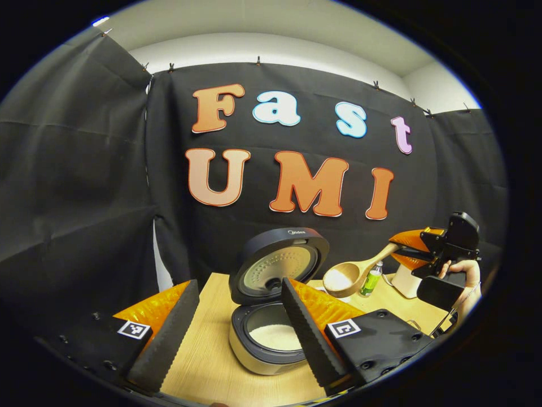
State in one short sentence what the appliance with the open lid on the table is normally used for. It is normally used for cooking rice.
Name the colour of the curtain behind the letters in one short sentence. The curtain is black.
What depth does the camera see the rice cooker at (270, 333) at? Reply in plain English. The camera is 37.5 centimeters from the rice cooker at (270, 333).
Quick check: how far is the rice cooker at (270, 333) from the spot at pixel (138, 256)? Reply in plain English. approx 74.8 centimeters
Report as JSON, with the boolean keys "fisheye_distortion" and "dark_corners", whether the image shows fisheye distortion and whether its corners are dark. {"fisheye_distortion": true, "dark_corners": true}
